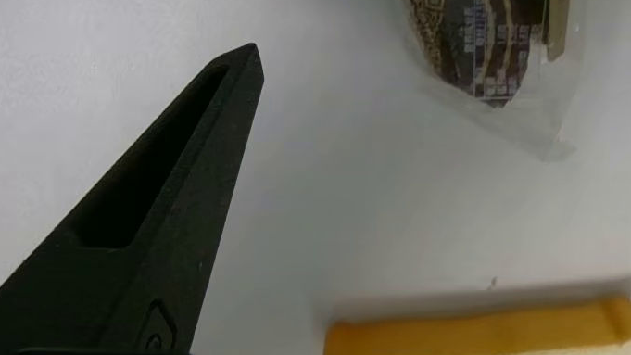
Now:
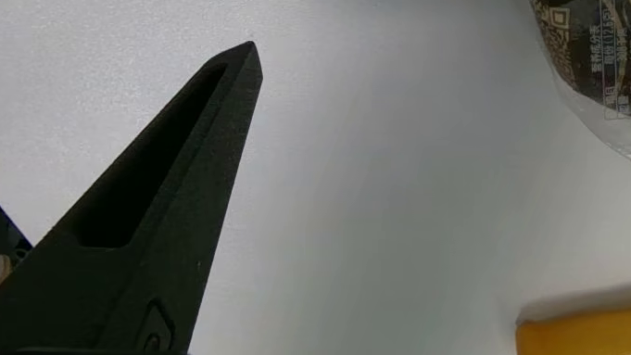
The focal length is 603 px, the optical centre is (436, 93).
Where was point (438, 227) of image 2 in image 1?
[265, 207]
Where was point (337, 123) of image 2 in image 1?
[176, 79]
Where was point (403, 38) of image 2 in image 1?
[260, 3]
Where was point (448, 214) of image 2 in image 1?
[277, 195]
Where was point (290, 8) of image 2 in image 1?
out of view
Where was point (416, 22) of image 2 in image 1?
out of view
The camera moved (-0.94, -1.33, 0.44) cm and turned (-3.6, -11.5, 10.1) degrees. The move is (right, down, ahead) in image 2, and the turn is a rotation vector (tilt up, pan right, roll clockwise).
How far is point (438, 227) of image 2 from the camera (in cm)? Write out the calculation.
Match in image 1: (265, 207)
Lens distortion: small
Corrected for the turn = (265, 207) rotated by (3.6, 11.5, -10.1) degrees = (409, 182)
Shift in y = 182 - 227 = -45 px
Pixels from centre = 182 - 93 = 89 px
Depth = (focal length * move down - pixels from centre * move ahead) / shift = (603 * (-1.33) - 89 * 0.44) / (-45) = (-801.99 - 39.16) / (-45) = -841.15 / (-45) = 18.7 cm
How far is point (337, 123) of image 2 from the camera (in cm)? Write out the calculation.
Match in image 1: (176, 79)
Lens distortion: small
Corrected for the turn = (176, 79) rotated by (3.6, 11.5, -10.1) degrees = (307, 76)
Shift in y = 76 - 123 = -47 px
Pixels from centre = 76 - 93 = -17 px
Depth = (focal length * move down - pixels from centre * move ahead) / shift = (603 * (-1.33) - (-17) * 0.44) / (-47) = (-801.99 - (-7.48)) / (-47) = -794.51 / (-47) = 16.9 cm
